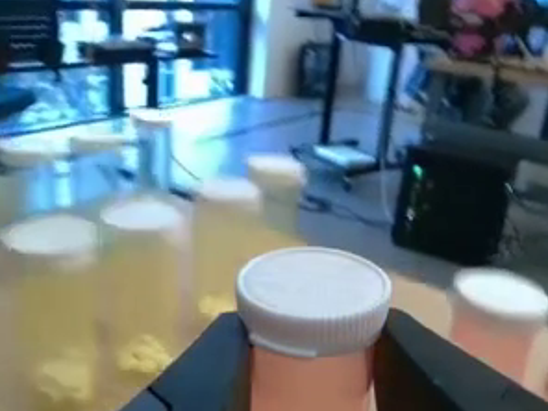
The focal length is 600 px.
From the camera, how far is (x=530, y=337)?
0.167m

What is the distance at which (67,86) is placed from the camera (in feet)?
11.092

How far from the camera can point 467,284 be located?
0.174 metres

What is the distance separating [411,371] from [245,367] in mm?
23

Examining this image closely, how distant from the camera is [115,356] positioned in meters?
0.219

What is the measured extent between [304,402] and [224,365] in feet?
0.075

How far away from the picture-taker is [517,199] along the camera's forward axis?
3.190 m

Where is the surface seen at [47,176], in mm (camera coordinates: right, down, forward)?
(-105, -13, 274)

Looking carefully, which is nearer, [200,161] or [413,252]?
[413,252]

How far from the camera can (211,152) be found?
3751 mm

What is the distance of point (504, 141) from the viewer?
2.613 metres

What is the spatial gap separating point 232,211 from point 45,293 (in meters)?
0.078

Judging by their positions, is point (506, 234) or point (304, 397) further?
point (506, 234)

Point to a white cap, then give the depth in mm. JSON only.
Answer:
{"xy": [313, 295], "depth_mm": 100}

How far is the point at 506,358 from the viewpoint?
0.168 m

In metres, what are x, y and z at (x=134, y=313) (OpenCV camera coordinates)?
(-0.050, 0.039, 0.211)

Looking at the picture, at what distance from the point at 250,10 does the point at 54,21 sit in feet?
8.288

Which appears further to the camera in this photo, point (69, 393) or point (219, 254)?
point (219, 254)
